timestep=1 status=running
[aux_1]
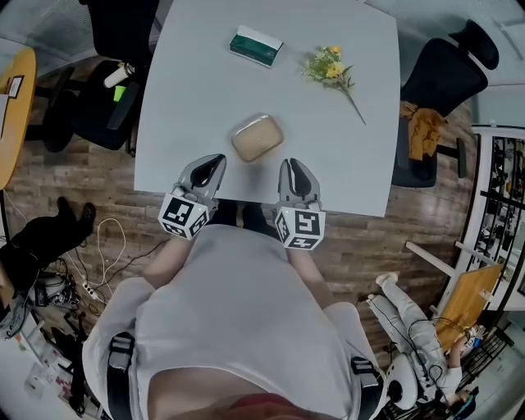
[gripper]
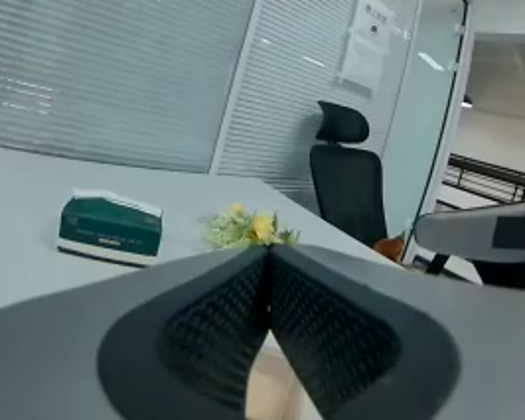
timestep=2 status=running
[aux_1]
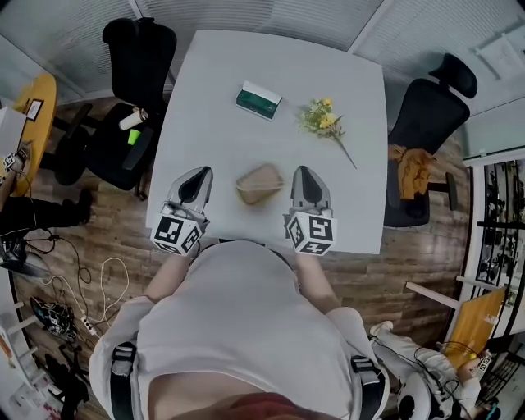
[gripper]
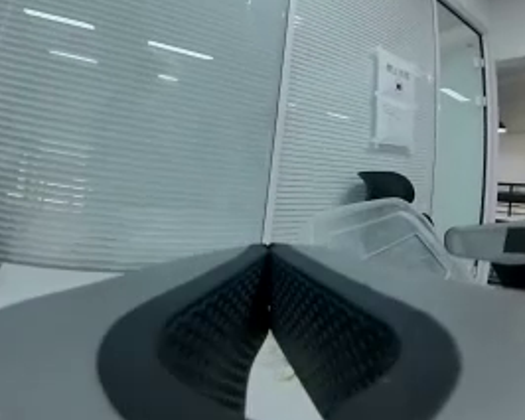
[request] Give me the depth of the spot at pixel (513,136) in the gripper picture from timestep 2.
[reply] 478.4 cm
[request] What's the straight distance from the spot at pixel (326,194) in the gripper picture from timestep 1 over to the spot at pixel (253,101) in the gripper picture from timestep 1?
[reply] 44.3 cm
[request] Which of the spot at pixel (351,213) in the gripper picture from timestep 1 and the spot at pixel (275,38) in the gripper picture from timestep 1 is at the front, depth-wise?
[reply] the spot at pixel (275,38) in the gripper picture from timestep 1
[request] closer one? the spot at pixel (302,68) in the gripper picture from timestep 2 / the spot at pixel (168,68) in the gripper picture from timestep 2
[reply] the spot at pixel (168,68) in the gripper picture from timestep 2
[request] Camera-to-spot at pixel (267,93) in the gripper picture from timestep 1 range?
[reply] 107.3 cm
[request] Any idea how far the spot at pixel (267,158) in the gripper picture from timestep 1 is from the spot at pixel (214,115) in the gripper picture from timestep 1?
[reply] 31.2 cm
